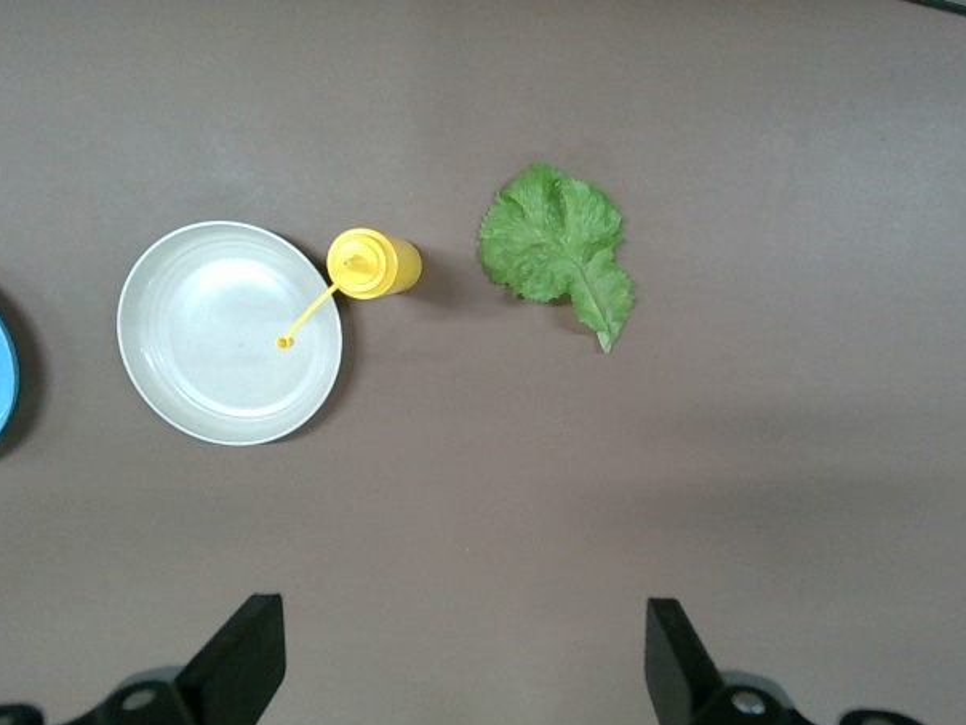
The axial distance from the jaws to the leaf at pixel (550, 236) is 39.8 centimetres.
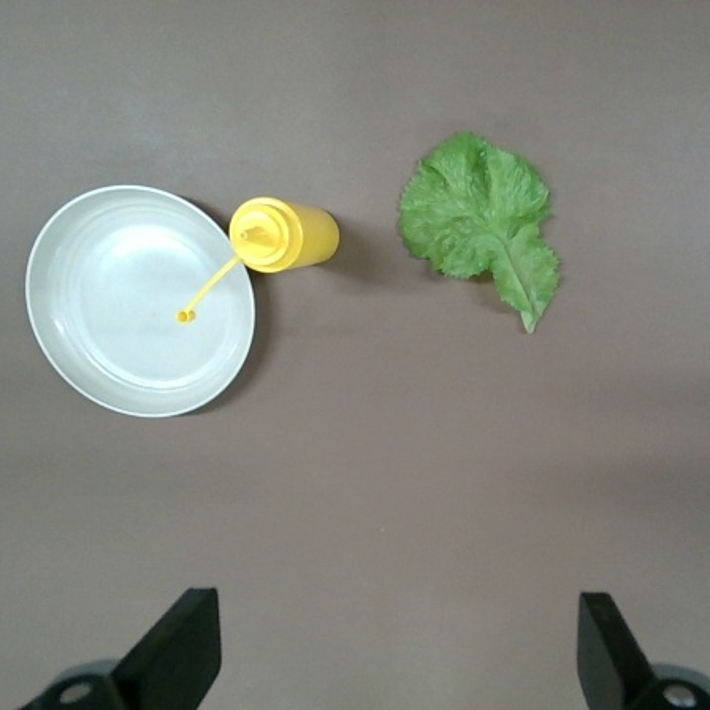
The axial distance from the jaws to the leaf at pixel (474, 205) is 36.7 centimetres.
